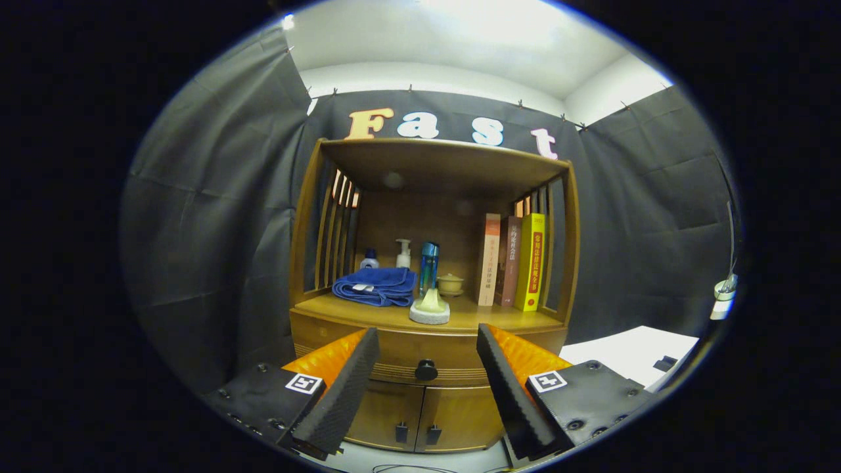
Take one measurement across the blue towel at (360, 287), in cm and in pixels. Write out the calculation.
Actual span ≈ 20.5 cm
Opposite edges: (332, 287), (414, 287)
Apparent span = 414 - 332 = 82 px
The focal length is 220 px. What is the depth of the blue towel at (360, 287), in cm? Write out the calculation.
Depth = focal length * actual span / apparent span = 220 * 20.5 / 82 = 55.0 cm
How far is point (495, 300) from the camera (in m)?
0.588
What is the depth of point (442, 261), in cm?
74.7
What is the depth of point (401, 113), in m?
1.214
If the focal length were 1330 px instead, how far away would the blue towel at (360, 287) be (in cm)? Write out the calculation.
Depth = focal length * actual span / apparent span = 1330 * 20.5 / 82 = 332.5 cm
